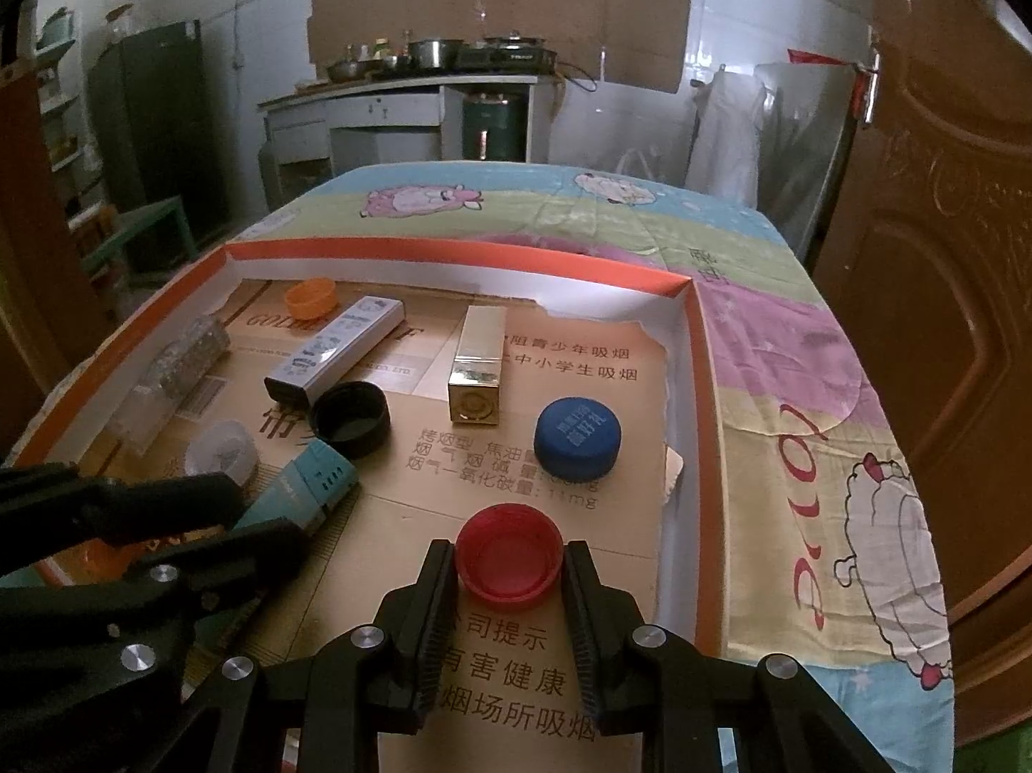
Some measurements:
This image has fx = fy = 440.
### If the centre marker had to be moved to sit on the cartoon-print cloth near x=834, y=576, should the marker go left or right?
Right.

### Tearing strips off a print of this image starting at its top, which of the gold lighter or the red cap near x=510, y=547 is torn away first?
The gold lighter.

